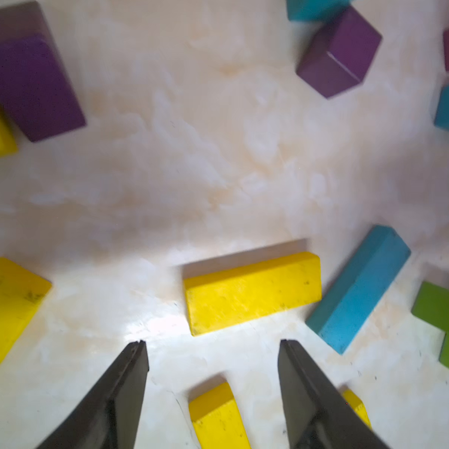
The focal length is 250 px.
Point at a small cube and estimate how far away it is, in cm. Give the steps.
Pixel: (341, 52)
Endpoints: (316, 33), (366, 75)
Apparent size = √((366 − 316)² + (75 − 33)²) = 65 px
Actual size ≈ 3.9 cm
Depth = focal length × actual size / apparent size = 250 × 3.9 / 65 = 15.0 cm
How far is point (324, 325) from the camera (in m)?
0.175
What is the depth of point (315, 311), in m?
0.185
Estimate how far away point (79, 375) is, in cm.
14.7
